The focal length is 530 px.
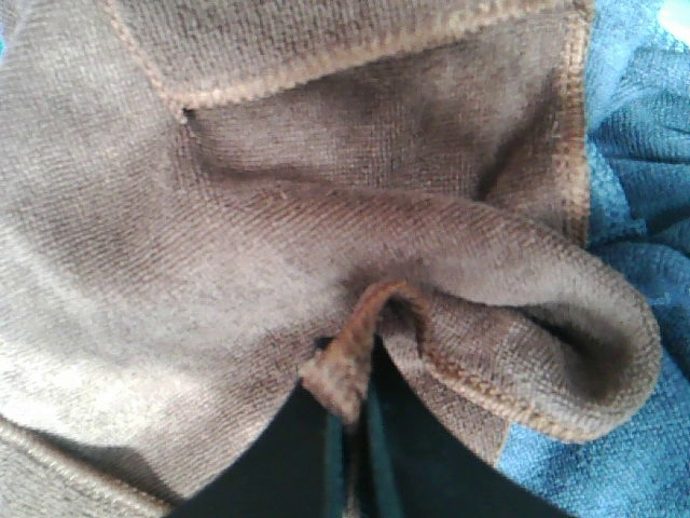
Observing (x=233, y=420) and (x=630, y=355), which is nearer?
(x=630, y=355)

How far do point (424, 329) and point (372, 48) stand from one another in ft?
0.195

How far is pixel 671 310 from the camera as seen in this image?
0.401 ft

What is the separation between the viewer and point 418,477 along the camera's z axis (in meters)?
0.067

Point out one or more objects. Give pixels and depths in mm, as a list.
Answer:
- reddish-brown soft cloth towel [217, 247]: 115 mm

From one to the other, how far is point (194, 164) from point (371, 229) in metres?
0.041

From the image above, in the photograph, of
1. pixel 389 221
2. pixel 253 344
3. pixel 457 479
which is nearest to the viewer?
pixel 457 479

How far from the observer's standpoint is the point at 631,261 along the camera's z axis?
0.413 ft

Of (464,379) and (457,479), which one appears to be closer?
(457,479)

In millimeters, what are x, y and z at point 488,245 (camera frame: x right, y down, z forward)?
(30, 2, 108)

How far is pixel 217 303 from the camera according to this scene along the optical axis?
4.87 inches

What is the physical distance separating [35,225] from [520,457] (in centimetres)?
13.3

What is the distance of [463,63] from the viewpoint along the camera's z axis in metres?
0.119

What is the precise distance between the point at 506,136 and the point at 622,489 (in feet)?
0.295

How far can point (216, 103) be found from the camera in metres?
0.111

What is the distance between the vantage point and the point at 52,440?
15.1 cm

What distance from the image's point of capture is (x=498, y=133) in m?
0.122

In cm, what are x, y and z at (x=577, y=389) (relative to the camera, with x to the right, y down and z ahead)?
(5.0, 3.3, 11.4)
